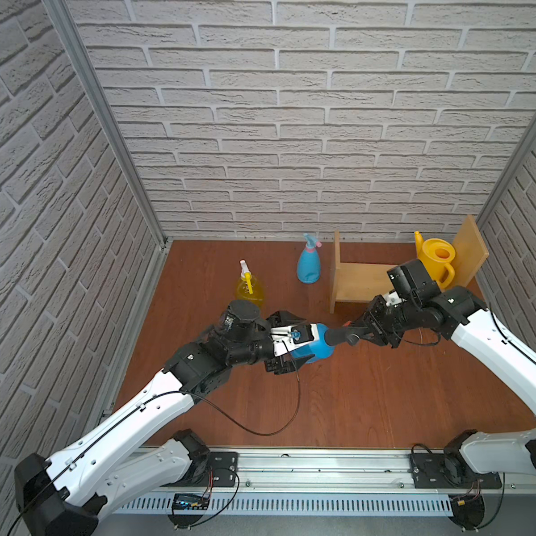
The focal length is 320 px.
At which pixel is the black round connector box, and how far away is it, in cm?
(466, 509), 71.1 cm
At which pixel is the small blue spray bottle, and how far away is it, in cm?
(308, 267), 105.4 cm
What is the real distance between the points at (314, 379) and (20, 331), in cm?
67.0
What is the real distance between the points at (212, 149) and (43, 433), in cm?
83.0
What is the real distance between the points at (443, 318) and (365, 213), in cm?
71.5
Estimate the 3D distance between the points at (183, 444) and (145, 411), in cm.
24.9
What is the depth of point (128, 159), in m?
0.987
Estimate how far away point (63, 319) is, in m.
0.751
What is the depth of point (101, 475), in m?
0.420
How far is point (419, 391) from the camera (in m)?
0.880
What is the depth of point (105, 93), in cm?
86.3
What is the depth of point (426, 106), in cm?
88.7
